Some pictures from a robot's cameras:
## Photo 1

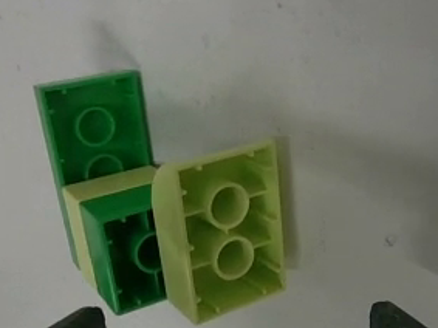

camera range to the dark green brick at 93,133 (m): 0.206
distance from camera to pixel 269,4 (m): 0.166
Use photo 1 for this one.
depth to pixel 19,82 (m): 0.262
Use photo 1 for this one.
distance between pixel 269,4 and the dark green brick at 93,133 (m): 0.075
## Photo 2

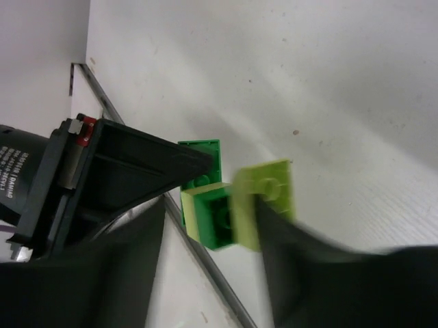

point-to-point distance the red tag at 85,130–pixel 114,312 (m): 0.127
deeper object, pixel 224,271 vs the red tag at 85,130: pixel 224,271
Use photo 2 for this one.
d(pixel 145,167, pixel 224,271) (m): 0.206
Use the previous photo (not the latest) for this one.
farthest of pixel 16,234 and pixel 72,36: pixel 16,234
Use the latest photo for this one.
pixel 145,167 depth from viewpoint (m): 0.187
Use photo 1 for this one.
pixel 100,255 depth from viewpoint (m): 0.180
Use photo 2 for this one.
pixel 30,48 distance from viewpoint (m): 0.603
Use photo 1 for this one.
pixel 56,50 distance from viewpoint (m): 0.238
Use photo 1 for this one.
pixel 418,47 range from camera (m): 0.141
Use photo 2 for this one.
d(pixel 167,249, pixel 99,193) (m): 0.284
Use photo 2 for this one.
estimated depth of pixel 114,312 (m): 0.079
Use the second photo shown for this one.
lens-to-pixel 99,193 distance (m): 0.180
